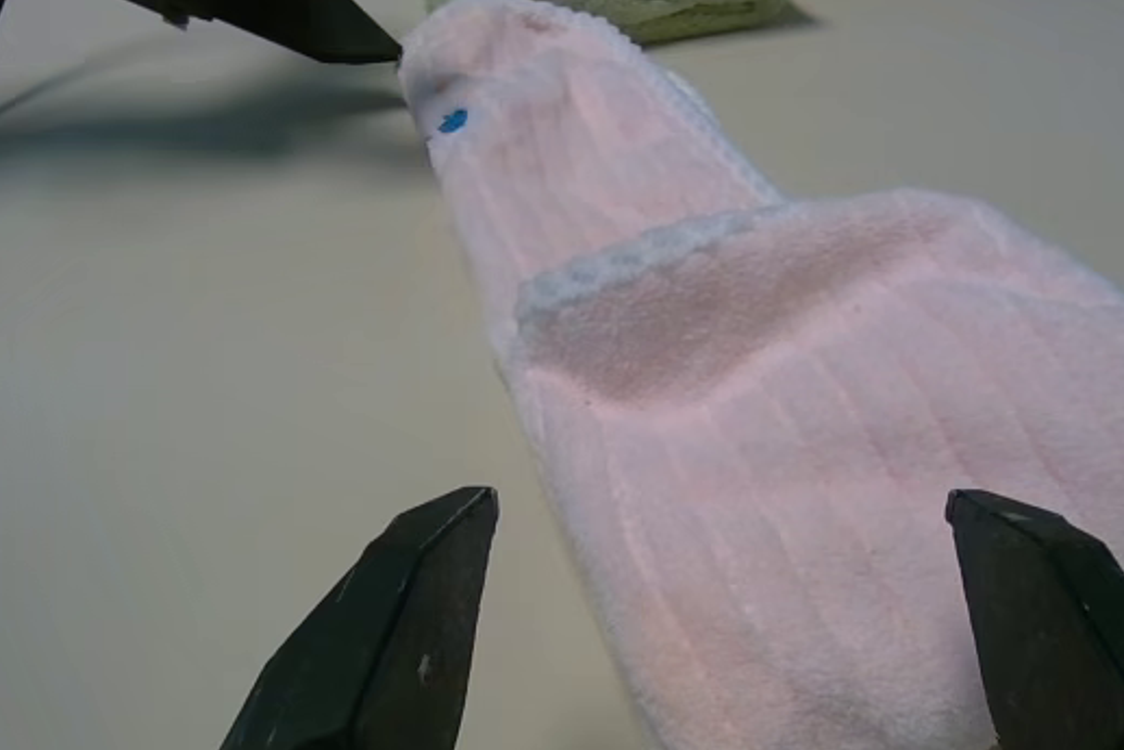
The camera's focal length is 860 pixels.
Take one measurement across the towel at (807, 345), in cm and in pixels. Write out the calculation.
Actual size ≈ 13.1 cm
Edge pixels: (536, 447), (1060, 252)
Size in the image = √((1060 − 536)² + (447 − 252)²) = 559 px
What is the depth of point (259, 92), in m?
0.370
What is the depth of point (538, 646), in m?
0.176
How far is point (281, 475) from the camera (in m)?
0.208
